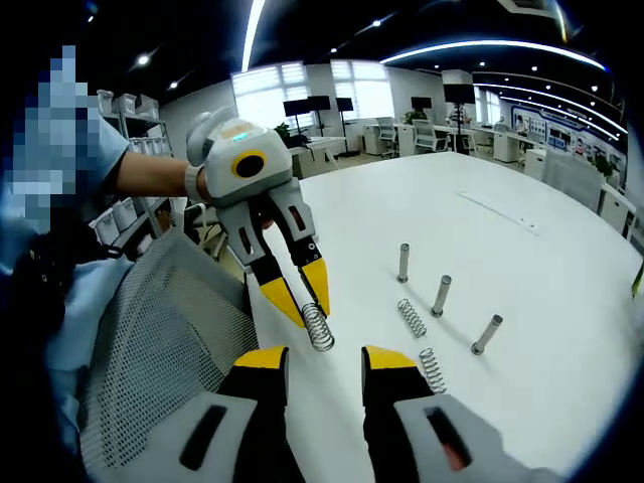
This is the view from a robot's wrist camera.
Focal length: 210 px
Determine whether the surface at (x=206, y=308) or the surface at (x=450, y=369) is closer to the camera.
The surface at (x=450, y=369).
The surface at (x=369, y=125) closer than the surface at (x=352, y=230)?
No.
Can you tell if the surface at (x=205, y=100) is closer to the camera than the surface at (x=359, y=95)?
Yes.
Estimate depth: the surface at (x=240, y=251). No need to be exact.
Around 7 in.
